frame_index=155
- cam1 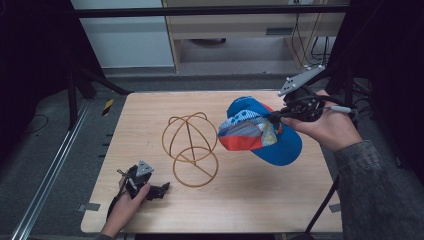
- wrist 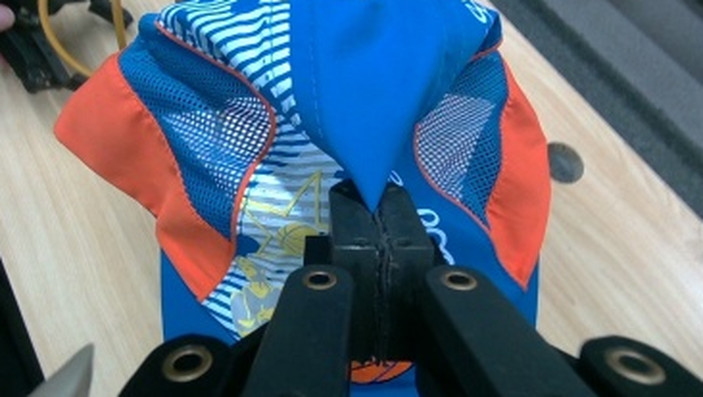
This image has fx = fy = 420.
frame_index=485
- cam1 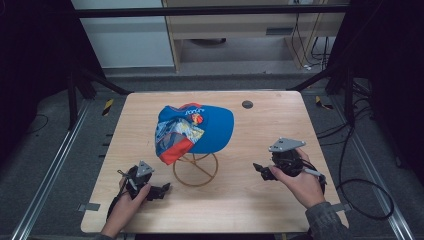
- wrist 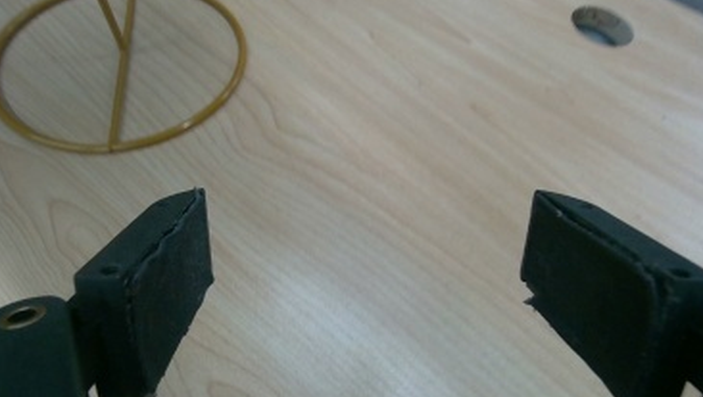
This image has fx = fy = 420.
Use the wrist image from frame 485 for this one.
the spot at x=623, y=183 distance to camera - 10 inches
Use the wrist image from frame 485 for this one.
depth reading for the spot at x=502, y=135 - 11 inches
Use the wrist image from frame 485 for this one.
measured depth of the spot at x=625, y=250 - 3 inches
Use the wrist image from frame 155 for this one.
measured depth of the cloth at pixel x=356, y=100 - 4 inches
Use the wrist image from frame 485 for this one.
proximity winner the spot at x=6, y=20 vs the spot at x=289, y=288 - the spot at x=289, y=288
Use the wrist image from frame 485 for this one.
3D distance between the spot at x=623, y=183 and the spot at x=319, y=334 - 8 inches
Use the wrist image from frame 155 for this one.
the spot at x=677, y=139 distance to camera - 51 inches
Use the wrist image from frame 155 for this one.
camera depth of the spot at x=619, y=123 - 51 inches
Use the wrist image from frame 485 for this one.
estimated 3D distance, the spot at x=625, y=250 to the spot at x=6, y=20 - 14 inches
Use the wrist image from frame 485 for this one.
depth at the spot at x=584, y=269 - 3 inches
